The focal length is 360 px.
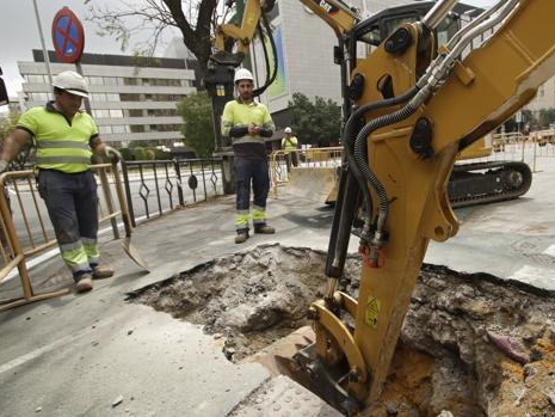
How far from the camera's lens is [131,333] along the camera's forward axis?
8.36 feet

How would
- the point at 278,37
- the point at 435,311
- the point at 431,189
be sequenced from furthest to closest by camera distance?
1. the point at 278,37
2. the point at 435,311
3. the point at 431,189

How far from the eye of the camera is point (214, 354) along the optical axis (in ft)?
7.19

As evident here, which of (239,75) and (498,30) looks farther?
(239,75)

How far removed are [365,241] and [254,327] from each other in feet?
5.27

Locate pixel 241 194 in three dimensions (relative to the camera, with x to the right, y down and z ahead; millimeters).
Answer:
(-455, -186, 4826)

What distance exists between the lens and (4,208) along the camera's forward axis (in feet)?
10.9

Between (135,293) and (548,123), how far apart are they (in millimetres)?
82621

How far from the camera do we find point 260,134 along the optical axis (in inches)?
189

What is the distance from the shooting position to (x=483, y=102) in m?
1.16

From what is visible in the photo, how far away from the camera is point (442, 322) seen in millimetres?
2398

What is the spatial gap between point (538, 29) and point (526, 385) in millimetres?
1590

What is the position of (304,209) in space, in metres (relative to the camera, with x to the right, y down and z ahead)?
(0.52, 0.02, 6.74)

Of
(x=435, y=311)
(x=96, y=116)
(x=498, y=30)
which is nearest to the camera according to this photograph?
(x=498, y=30)

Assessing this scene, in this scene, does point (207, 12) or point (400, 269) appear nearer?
point (400, 269)

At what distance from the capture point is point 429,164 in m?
1.36

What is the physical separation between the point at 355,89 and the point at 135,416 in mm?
1810

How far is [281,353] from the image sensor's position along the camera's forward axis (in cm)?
243

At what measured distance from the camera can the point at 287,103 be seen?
4281cm

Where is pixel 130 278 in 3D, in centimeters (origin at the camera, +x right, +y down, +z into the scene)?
(-141, 68, 367)

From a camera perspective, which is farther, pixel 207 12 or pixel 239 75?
pixel 207 12

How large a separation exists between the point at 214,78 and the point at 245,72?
12.3ft

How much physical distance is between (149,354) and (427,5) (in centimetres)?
486
